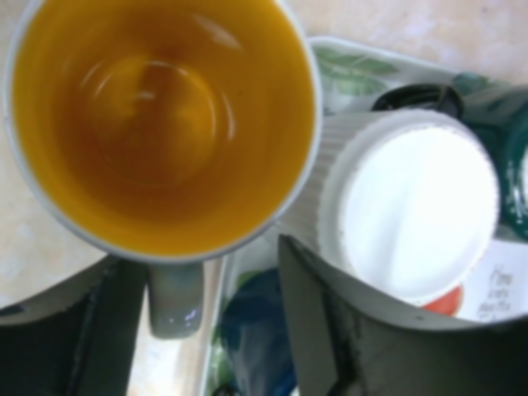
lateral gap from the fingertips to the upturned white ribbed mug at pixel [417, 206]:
right: 8.1 centimetres
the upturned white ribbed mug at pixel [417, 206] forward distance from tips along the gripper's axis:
0.7 centimetres
